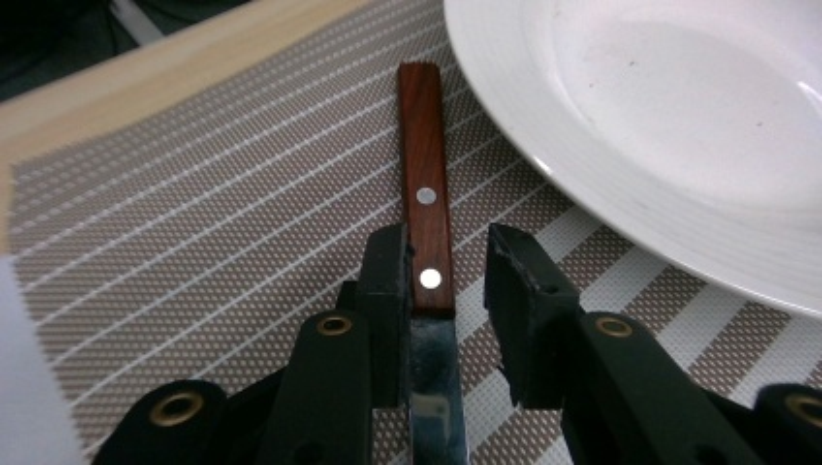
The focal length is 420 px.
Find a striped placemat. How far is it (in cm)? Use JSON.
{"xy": [194, 219], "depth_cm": 13.4}
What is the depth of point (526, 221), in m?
0.138
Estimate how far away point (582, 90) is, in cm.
15.8
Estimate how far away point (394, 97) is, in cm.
16.2
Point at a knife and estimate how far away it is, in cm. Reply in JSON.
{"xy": [435, 392], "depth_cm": 10.8}
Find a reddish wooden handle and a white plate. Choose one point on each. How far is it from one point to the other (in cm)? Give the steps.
Reddish wooden handle: pixel (427, 216), depth ≈ 12.8 cm
White plate: pixel (652, 95), depth ≈ 16.2 cm
Difference across the image ≈ 10.1 cm
Depth difference = 16.2 - 12.8 = 3.4 cm
Straight-line distance = √(difference across the image² + depth difference²) = √(10.1² + 3.4²) = 10.7 cm
